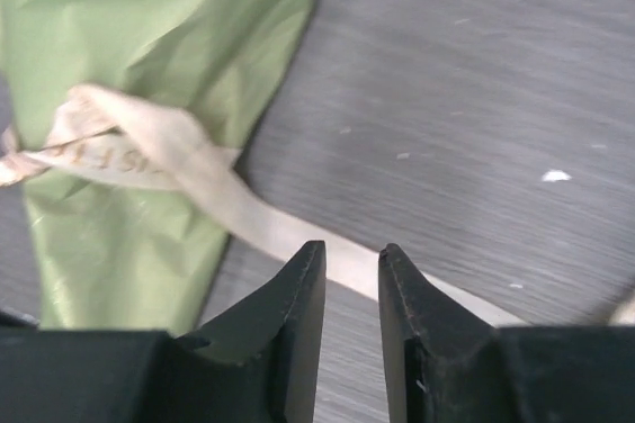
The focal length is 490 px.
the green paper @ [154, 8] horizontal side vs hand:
left
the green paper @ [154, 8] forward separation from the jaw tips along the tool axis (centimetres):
10
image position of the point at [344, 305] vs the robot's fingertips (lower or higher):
lower
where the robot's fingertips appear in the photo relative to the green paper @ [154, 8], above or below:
below
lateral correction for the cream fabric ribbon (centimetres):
8 to the left
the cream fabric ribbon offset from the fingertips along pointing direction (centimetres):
6
